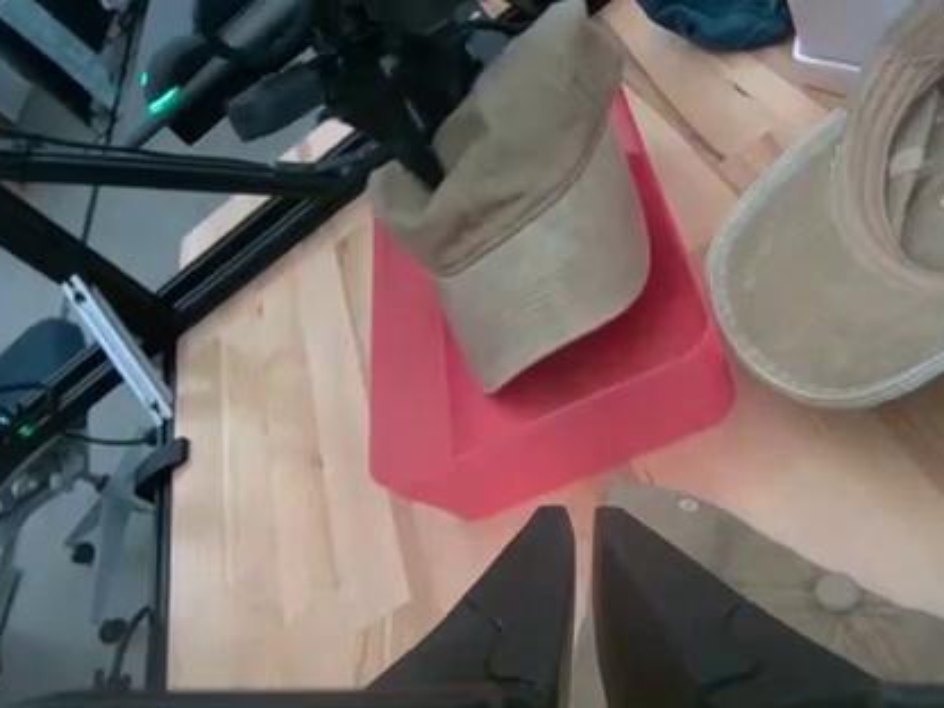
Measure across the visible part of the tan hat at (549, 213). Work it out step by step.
Actual size ≈ 13.1 cm
Edges: (474, 91), (611, 315)
Apparent size = sqrt((611 - 474)^2 + (315 - 91)^2) = 263 px
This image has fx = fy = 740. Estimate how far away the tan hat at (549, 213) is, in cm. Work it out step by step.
Depth = focal length * actual size / apparent size = 740 * 13.1 / 263 = 36.9 cm
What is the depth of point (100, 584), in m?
1.90
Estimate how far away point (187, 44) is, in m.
0.92
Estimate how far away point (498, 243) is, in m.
0.37
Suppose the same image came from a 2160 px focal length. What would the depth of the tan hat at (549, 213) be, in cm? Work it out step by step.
Depth = focal length * actual size / apparent size = 2160 * 13.1 / 263 = 107.6 cm
